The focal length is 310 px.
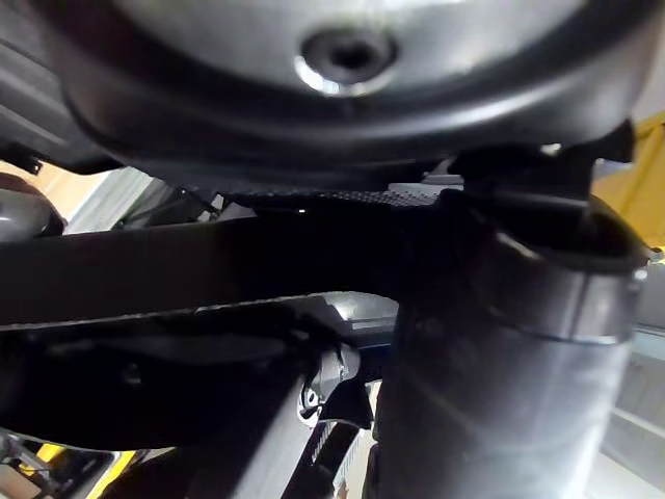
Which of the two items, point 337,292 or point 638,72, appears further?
point 337,292

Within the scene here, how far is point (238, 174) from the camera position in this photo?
5.5 centimetres

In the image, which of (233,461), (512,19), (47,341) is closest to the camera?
(512,19)

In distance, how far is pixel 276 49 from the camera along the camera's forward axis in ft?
0.123

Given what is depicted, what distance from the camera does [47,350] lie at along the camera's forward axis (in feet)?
0.373

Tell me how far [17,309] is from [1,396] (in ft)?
0.129

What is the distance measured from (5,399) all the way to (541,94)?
18.0 centimetres

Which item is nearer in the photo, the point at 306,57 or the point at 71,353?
the point at 306,57

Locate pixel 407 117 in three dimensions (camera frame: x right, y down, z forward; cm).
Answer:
(0.8, -2.0, 4.3)

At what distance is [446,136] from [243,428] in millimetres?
87

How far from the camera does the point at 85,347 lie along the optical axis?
115 millimetres

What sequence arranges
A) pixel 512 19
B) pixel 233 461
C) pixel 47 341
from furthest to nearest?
pixel 47 341 → pixel 233 461 → pixel 512 19

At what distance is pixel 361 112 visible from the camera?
0.043 m

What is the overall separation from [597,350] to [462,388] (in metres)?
0.021

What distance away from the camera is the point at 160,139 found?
49 mm

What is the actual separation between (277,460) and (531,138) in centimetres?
9.6

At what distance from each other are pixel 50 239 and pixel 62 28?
0.103 metres

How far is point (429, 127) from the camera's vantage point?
0.141 ft

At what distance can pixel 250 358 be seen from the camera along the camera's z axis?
0.400 feet

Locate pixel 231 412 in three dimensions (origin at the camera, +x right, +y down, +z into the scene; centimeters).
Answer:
(-4.5, 5.7, 12.3)

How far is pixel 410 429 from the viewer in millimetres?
63

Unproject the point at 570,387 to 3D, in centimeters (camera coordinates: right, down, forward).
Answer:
(3.5, 1.9, 4.8)

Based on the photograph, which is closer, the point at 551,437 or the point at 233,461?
the point at 551,437
